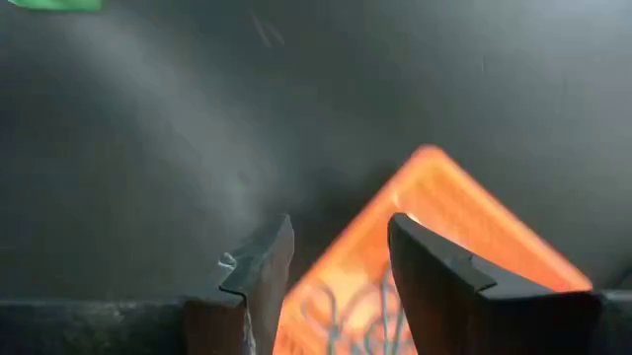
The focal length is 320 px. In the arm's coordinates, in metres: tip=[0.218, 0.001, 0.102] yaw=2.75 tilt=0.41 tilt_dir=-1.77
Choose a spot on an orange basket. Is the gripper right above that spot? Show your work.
Orange basket: pixel (472, 219)
Spot straight below the gripper: (343, 211)
Error right in the picture ≈ 0.088 m
Error up in the picture ≈ -0.004 m
Picture right, in the arm's axes = (cos(yaw), sin(yaw)) = (cos(2.75), sin(2.75)) = (-0.924, 0.382)
Picture up, in the arm's axes = (-sin(yaw), cos(yaw)) = (-0.382, -0.924)
Move = error right * picture right + error up * picture up = 0.088 * (-0.924, 0.382) + (-0.004) * (-0.382, -0.924) = (-0.080, 0.037) m
New position = tip + move = (0.218, 0.001) + (-0.080, 0.037) = (0.138, 0.038) m
Length of the move = sqrt((-0.080)^2 + 0.037^2) = 0.088 m
Lined up (within 0.02 m)? 0.088 >= 0.02, so no
